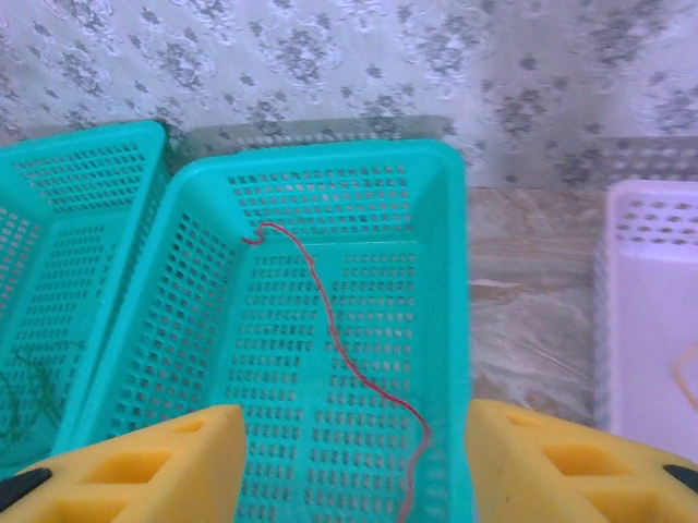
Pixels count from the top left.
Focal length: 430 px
The teal basket at column 221, row 324 is positioned to the gripper's left.
The forward offset of the teal basket at column 221, row 324 from the gripper's fingertips along the approach axis is 27.9 cm.
